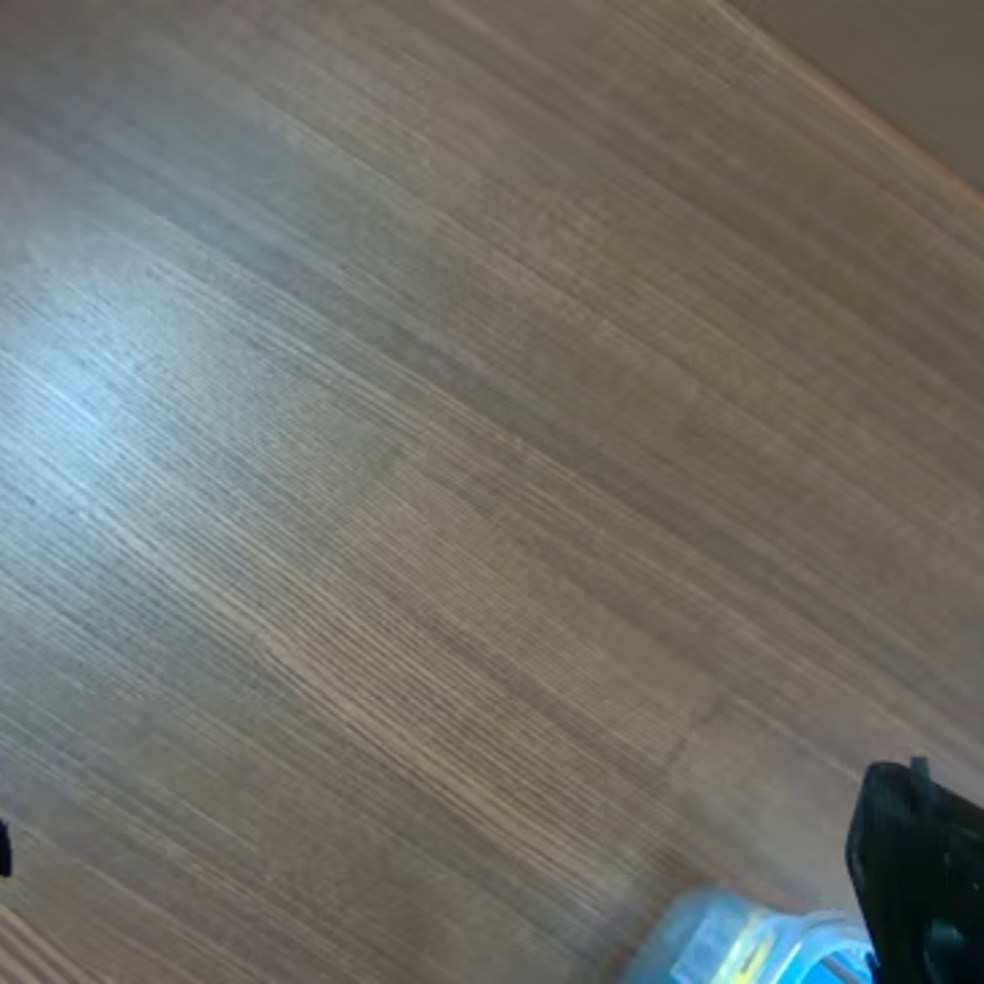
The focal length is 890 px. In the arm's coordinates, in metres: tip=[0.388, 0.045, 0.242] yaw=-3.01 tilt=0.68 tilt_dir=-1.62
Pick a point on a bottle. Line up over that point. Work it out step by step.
Bottle: at (722, 941)
Going straight down, the gripper lands at: (333, 720)
Gap right in the image ≈ 0.154 m
Gap up in the image ≈ -0.084 m
Image right, in the arm's axes = (cos(yaw), sin(yaw)) = (cos(-3.01), sin(-3.01)) = (-0.991, -0.131)
Image up, in the arm's axes = (-sin(yaw), cos(yaw)) = (0.131, -0.991)
Move = gap right × image right + gap up × image up = 0.154 × (-0.991, -0.131) + (-0.084) × (0.131, -0.991) = (-0.164, 0.063) m
Target = tip + move = (0.388, 0.045) + (-0.164, 0.063) = (0.224, 0.108) m
Distance to move = √((-0.164)² + 0.063²) = 0.176 m
Lined up to begin with (within 0.02 m)? 0.176 ≥ 0.02, so no
